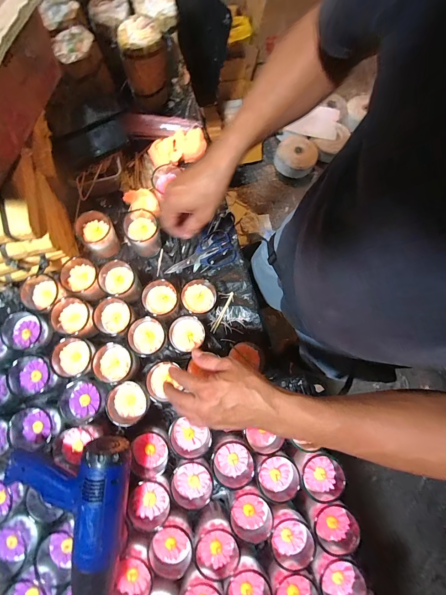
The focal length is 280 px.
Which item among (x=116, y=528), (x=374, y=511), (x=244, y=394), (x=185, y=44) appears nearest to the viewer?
(x=244, y=394)

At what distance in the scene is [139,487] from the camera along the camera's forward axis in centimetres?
44.7

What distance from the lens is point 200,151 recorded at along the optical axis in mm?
635

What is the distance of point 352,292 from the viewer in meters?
0.31

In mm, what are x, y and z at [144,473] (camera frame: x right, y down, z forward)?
(-136, 295, 456)

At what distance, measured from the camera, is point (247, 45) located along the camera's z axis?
1.32m

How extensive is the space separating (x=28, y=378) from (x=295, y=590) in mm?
561

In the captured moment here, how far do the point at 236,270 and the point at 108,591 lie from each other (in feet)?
1.86

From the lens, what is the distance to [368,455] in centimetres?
32.3

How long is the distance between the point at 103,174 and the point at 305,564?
0.81 meters

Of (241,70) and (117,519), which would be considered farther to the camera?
(241,70)

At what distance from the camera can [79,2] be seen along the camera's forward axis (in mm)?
550

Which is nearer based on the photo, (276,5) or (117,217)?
(117,217)

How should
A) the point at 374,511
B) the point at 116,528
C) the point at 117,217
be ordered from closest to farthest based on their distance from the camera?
the point at 116,528 → the point at 117,217 → the point at 374,511

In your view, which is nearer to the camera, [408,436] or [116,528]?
[408,436]

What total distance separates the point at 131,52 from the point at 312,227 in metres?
0.55

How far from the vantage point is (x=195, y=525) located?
0.47 meters

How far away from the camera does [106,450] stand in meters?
0.38

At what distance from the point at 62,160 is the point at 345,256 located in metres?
0.65

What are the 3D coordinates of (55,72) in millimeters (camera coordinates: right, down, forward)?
(-274, -364, 419)

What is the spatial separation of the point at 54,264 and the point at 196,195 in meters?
0.33

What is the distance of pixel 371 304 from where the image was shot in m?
0.30

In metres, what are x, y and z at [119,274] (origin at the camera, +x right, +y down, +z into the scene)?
(-0.213, -0.048, 0.536)
